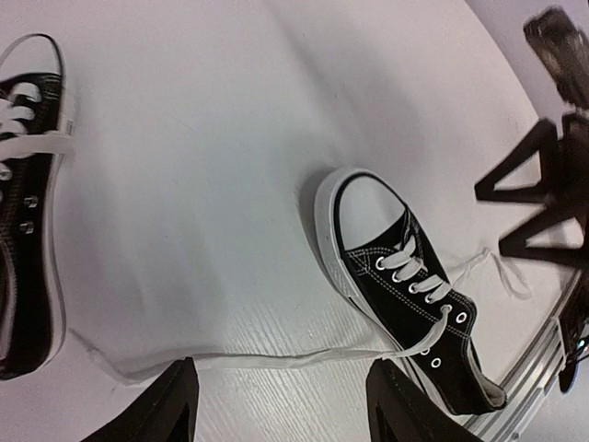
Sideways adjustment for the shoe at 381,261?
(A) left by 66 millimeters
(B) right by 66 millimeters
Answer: (B)
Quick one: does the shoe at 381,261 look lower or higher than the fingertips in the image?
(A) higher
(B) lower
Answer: (A)
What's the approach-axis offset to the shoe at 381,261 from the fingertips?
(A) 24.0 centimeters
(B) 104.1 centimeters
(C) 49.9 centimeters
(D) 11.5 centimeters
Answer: (D)
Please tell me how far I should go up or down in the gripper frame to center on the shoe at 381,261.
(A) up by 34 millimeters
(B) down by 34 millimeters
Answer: (B)
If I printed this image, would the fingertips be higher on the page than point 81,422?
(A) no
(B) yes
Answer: (B)
